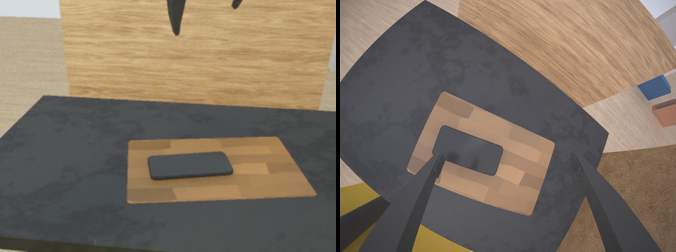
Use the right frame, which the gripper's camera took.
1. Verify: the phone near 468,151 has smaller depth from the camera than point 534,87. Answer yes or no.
Yes.
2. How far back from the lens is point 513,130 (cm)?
It's roughly 43.6 cm from the lens.
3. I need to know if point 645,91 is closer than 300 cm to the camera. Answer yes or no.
Yes.
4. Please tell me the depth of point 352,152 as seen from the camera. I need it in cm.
That's 30.0 cm.
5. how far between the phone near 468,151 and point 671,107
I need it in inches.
Roughly 102.1 in.
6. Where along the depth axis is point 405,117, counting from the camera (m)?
It's 0.359 m away.
